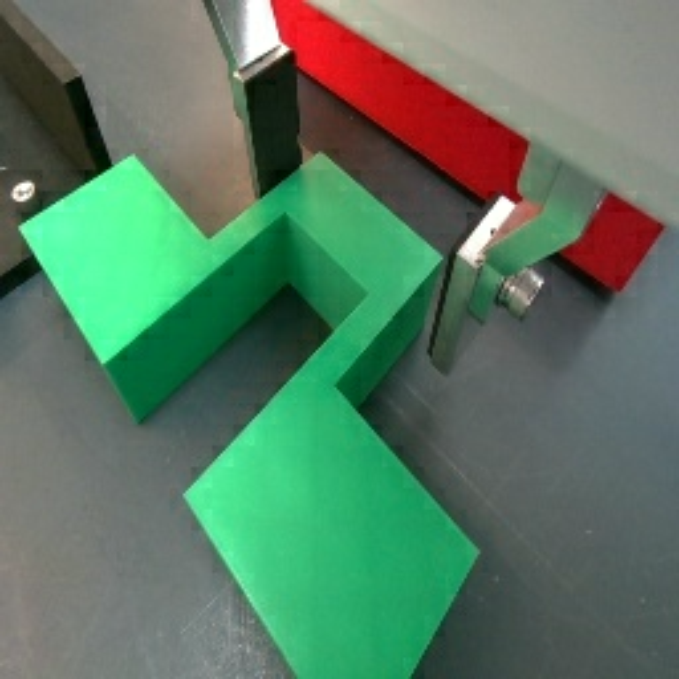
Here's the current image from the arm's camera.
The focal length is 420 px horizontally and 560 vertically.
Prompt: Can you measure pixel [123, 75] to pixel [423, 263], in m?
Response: 0.206 m

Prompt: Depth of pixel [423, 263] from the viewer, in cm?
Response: 14.2 cm

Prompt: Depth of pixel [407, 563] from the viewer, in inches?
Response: 3.9 in

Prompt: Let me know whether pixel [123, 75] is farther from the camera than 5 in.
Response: yes

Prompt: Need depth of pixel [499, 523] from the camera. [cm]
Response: 13.3 cm

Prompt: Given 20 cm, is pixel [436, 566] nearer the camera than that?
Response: yes

